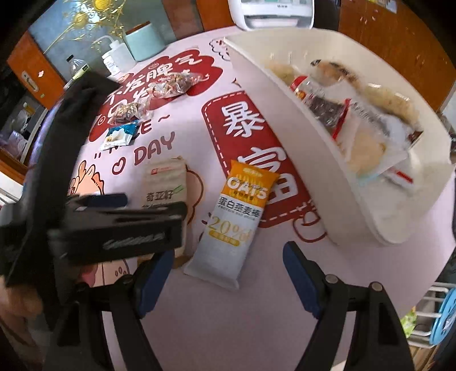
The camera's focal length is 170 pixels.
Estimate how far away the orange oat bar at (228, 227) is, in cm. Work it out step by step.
Physical size ≈ 11.8 cm
Edges: (209, 282), (251, 165)
Size in the image = √((251 − 209)² + (282 − 165)²) = 124 px
Depth = focal length × physical size / size in the image = 170 × 11.8 / 124 = 16.2 cm
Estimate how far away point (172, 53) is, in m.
0.366
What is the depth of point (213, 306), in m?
0.145
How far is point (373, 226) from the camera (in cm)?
7.0
